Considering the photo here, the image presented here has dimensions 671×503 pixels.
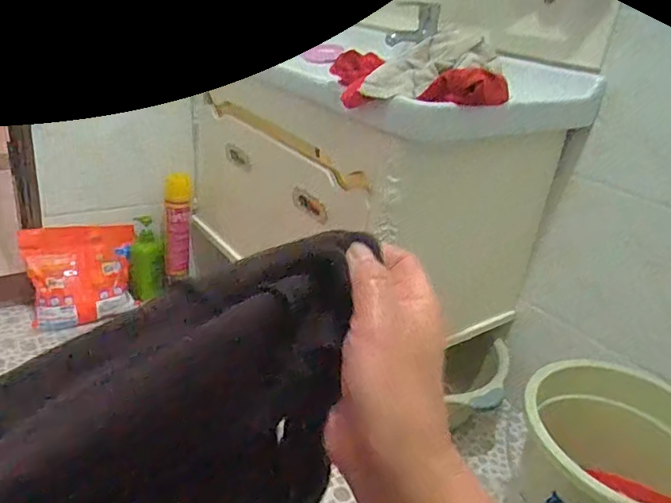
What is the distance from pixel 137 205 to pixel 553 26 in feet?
3.353

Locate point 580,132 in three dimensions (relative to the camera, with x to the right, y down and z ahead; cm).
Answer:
(45.7, -22.3, 101.0)

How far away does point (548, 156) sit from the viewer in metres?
1.094

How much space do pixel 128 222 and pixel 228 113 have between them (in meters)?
0.403

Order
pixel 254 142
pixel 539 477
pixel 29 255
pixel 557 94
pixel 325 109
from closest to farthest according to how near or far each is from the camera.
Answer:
pixel 539 477 < pixel 325 109 < pixel 557 94 < pixel 254 142 < pixel 29 255

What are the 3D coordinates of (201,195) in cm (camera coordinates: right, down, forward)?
(-34.9, -14.5, 140.4)

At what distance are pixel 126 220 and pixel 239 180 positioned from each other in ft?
1.176

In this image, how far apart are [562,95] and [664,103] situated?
0.209m

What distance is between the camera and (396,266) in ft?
0.990

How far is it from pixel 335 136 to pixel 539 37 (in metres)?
0.480

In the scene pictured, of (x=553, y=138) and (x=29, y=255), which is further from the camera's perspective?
(x=29, y=255)

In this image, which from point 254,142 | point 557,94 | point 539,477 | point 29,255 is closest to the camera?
point 539,477

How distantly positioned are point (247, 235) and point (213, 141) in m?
0.245

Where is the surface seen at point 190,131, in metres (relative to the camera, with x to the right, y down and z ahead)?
(-0.365, -0.303, 1.365)

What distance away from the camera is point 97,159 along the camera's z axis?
4.273 feet

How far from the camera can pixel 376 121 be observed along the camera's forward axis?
0.800 metres

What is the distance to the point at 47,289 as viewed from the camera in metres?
1.275

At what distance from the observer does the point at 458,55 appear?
0.791m

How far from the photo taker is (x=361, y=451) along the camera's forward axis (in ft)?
0.806

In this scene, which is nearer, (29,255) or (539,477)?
(539,477)

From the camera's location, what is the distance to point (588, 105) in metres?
0.969

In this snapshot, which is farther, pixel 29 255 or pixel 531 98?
pixel 29 255

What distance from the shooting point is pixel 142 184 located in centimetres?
135.9
